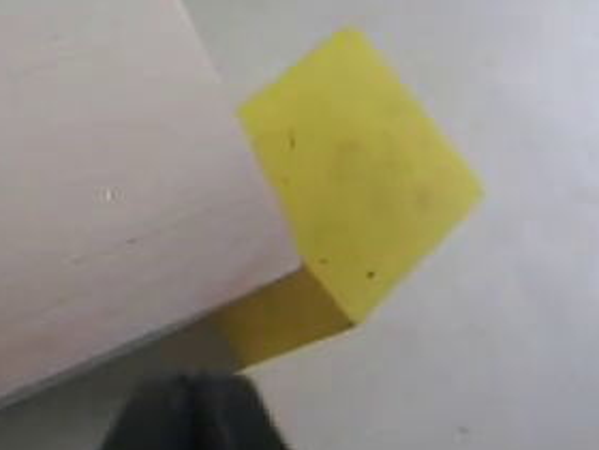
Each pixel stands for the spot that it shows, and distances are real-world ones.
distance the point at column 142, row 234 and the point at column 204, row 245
0.014 m or so.
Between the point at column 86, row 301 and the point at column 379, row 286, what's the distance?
It comes to 0.086 m.
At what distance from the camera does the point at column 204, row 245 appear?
Roughly 0.221 m from the viewpoint.
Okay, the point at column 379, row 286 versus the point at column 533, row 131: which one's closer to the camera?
That would be the point at column 379, row 286.
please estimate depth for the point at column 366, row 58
0.285 m.
